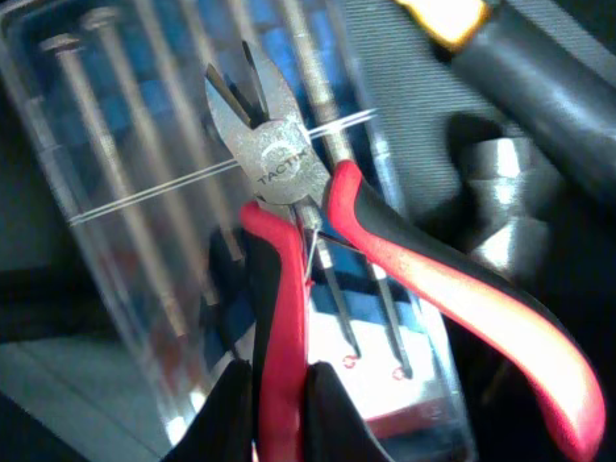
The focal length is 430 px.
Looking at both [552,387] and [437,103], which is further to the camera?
[437,103]

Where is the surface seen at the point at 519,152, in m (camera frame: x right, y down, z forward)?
(0.050, -0.019, 0.104)

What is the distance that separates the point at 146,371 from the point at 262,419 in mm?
67

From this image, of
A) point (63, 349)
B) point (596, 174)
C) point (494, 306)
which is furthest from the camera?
point (63, 349)

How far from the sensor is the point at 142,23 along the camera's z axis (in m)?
0.100

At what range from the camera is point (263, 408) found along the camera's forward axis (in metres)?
0.077

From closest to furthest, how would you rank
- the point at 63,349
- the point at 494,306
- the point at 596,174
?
the point at 494,306 → the point at 596,174 → the point at 63,349

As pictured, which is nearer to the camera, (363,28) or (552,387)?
(552,387)

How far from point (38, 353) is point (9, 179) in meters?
0.055

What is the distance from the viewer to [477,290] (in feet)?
0.241

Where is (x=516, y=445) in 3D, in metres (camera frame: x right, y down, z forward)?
(0.047, 0.049, 0.098)

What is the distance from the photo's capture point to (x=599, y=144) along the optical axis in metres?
0.098

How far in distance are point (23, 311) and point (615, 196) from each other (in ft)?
0.523

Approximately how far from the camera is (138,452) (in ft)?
0.443

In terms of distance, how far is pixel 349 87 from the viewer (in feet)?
0.362

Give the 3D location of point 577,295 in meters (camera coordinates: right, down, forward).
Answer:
(0.071, 0.017, 0.116)

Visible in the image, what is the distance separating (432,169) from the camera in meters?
0.115

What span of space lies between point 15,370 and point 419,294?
0.132 meters

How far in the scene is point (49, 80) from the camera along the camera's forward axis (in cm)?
10.4

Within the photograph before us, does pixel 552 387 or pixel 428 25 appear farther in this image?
pixel 428 25

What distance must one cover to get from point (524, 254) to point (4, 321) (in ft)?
0.472

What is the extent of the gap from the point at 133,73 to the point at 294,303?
2.76 inches

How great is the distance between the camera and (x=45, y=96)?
104mm
